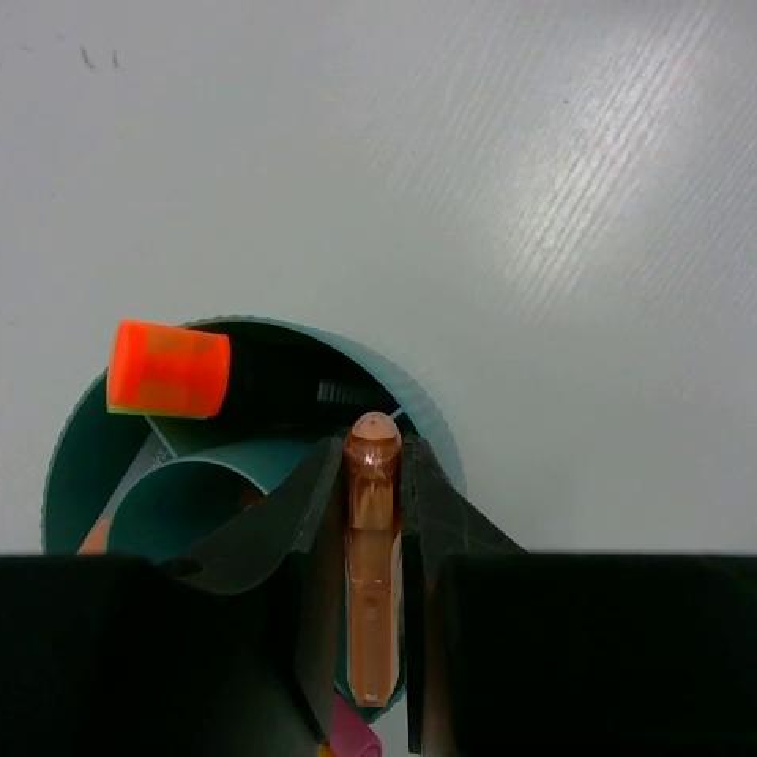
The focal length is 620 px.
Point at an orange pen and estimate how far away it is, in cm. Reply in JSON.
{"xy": [372, 552], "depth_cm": 12.9}
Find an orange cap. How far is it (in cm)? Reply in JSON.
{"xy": [169, 368], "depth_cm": 18.8}
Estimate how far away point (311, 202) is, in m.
0.297
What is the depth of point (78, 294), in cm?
32.1
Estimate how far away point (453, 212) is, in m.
0.284
